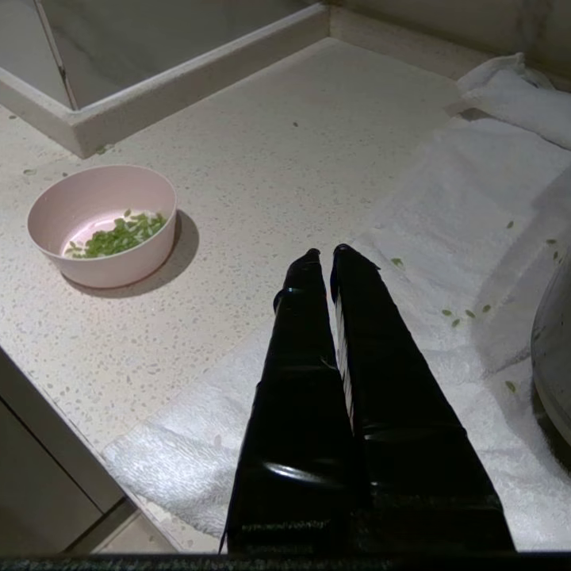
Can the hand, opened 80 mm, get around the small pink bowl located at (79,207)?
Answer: nope
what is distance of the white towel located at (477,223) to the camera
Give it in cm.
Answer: Somewhere near 45.3 cm.
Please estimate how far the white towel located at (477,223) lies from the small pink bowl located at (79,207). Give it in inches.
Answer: About 14.0 in, straight-line.
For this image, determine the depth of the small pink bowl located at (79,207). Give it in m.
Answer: Approximately 0.454 m.
